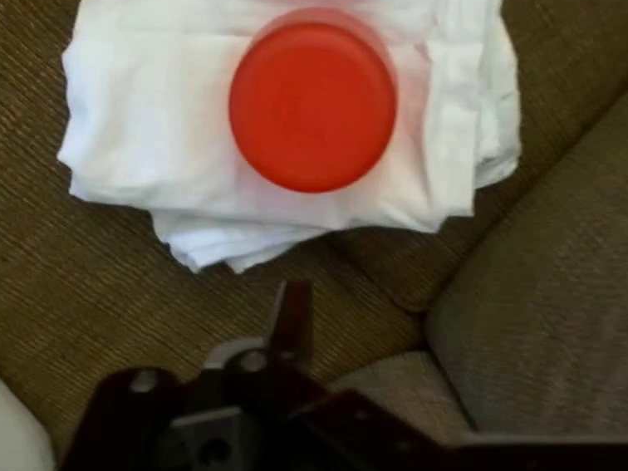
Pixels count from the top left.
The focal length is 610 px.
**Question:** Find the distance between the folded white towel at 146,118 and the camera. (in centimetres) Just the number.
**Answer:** 27.9

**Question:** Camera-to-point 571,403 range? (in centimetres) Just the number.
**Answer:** 26.3

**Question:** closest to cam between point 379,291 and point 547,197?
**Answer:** point 547,197

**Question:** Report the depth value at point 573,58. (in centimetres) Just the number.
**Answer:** 33.1

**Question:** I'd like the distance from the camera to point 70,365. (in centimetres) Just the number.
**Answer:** 38.7

